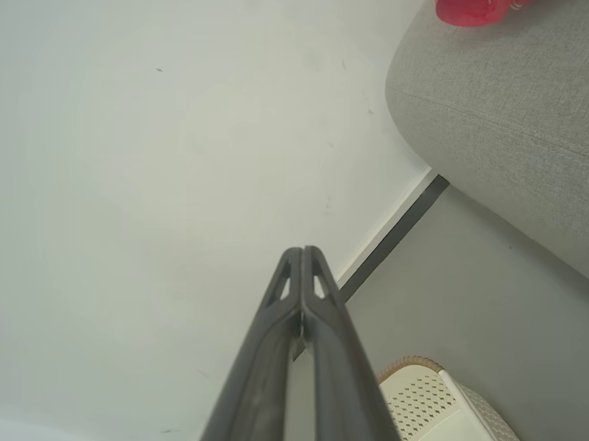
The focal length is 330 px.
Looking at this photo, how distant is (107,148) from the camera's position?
563 millimetres

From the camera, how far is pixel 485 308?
49.3 cm

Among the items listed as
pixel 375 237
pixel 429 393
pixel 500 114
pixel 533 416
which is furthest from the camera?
pixel 375 237

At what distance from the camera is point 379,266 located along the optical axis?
0.750 meters

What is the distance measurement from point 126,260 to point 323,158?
43.7 cm

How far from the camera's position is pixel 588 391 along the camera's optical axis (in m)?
0.345

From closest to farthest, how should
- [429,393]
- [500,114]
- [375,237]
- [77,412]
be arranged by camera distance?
[500,114] < [429,393] < [375,237] < [77,412]

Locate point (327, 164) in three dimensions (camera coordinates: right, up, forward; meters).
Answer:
(0.064, 0.107, 0.620)

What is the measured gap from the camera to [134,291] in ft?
2.305

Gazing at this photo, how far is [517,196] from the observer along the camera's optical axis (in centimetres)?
26.4

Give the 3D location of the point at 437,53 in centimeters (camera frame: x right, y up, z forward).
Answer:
(15.0, 17.5, 33.0)

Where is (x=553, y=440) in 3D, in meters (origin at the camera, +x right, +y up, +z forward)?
(0.306, -0.260, 0.353)

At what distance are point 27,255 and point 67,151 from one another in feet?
0.776

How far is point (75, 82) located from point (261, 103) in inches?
11.20

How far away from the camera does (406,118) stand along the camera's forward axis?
16.51 inches

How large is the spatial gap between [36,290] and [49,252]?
0.336 feet

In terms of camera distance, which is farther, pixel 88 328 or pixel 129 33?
pixel 88 328

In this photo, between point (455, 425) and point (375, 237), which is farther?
point (375, 237)

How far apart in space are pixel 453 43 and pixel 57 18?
531 mm

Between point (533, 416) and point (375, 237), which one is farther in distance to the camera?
point (375, 237)

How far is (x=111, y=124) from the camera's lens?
0.545 metres

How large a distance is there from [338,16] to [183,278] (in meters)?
0.571

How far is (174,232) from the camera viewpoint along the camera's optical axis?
2.132 feet
